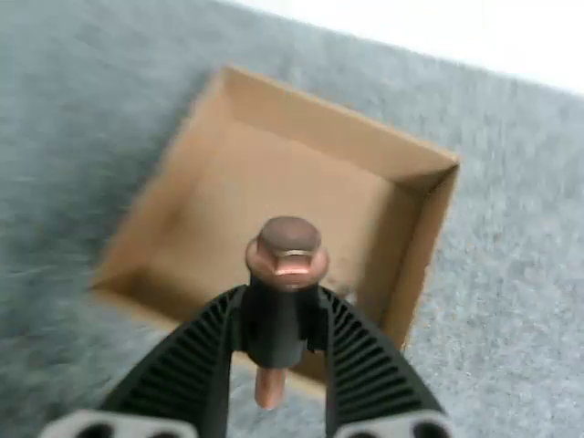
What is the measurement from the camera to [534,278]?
28.2cm

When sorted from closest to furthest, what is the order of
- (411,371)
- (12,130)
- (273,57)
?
(411,371), (12,130), (273,57)

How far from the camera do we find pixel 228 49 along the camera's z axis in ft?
1.065

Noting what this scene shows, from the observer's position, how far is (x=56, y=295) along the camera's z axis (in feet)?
0.809

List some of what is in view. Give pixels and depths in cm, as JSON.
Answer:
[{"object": "copper bolt", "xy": [284, 251], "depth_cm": 9.7}, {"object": "open cardboard box", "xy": [383, 173], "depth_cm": 28.9}]

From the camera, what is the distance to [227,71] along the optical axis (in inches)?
10.12

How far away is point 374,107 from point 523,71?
13.1 cm

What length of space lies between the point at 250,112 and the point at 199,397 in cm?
23.0

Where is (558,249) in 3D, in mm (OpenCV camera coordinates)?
(181, 21, 292)

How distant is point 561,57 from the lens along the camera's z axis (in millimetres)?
319

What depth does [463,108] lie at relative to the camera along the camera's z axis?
32.8cm

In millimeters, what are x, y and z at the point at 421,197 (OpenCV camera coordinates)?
(84, -15, 292)

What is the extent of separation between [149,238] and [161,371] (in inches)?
6.77

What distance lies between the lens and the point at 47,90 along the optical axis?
0.294 metres

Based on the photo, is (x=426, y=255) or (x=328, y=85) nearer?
(x=426, y=255)

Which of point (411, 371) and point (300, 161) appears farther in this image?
point (300, 161)

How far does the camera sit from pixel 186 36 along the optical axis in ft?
1.065
